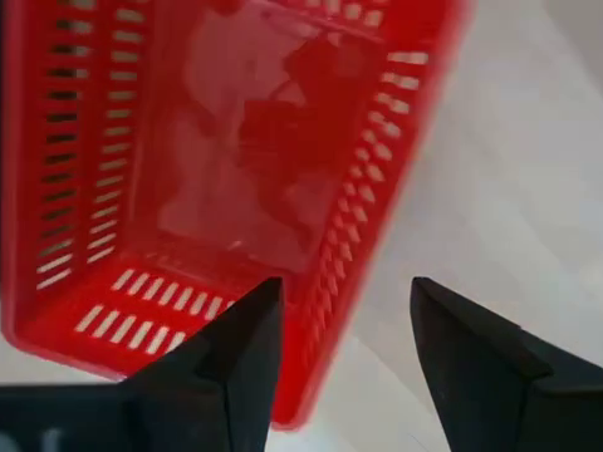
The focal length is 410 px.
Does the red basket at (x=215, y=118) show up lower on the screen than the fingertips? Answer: no
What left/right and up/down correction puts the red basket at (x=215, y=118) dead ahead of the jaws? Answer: 5.2 cm left, 3.7 cm up
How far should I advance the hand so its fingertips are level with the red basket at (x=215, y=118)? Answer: 7.8 cm
